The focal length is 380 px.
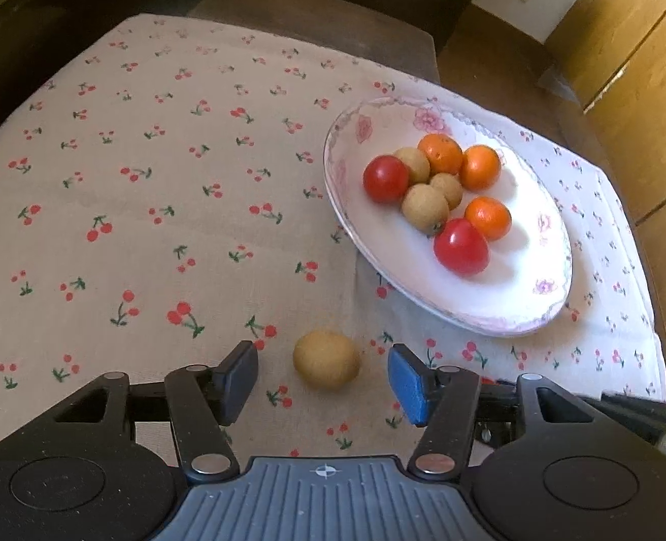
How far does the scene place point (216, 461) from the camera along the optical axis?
62 mm

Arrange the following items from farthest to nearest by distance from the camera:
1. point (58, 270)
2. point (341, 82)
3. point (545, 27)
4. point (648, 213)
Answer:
point (545, 27) → point (648, 213) → point (341, 82) → point (58, 270)

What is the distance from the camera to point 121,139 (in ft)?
0.657

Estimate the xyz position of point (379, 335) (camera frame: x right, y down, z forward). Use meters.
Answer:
(0.024, 0.034, 0.196)

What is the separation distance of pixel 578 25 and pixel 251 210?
1.282 meters

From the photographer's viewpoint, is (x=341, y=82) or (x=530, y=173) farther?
(x=341, y=82)

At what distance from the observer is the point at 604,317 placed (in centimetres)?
25.8

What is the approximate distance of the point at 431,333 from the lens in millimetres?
206

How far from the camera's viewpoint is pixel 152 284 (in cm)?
16.9

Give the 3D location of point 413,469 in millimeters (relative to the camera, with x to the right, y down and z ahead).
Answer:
(15, 36, 61)

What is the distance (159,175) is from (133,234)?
0.138 feet

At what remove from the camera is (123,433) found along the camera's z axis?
6.5cm

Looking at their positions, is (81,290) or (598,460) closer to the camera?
(598,460)

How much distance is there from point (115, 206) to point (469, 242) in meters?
0.194

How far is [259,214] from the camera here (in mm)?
207

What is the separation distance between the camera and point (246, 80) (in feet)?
0.862

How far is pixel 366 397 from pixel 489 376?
79 mm

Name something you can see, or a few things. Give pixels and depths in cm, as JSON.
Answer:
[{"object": "cherry-print tablecloth", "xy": [124, 226], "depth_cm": 17.6}, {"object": "white flowered plate", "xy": [520, 307], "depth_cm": 21.3}, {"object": "tan longan", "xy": [327, 360], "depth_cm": 14.8}]
